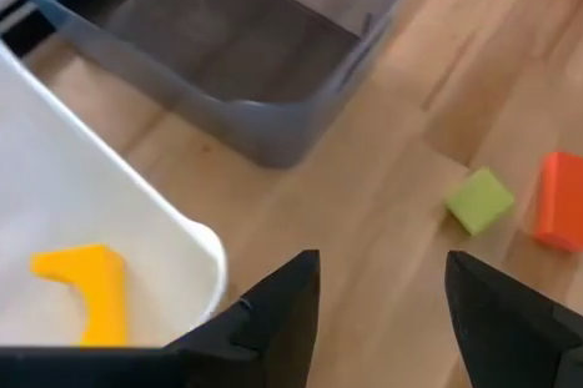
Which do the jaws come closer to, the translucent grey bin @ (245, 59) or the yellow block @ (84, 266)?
It's the yellow block that's closer.
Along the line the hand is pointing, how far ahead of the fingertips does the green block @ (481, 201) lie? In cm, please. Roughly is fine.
Around 13 centimeters forward.
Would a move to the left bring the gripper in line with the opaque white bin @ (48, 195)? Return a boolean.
True
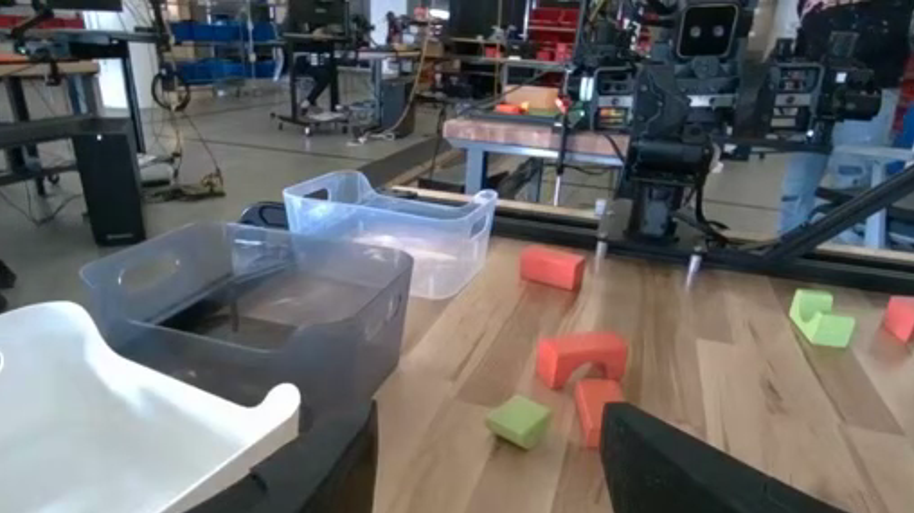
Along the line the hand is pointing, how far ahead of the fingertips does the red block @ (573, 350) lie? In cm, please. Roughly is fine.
Around 30 centimeters forward.
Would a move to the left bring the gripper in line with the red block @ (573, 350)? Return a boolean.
False
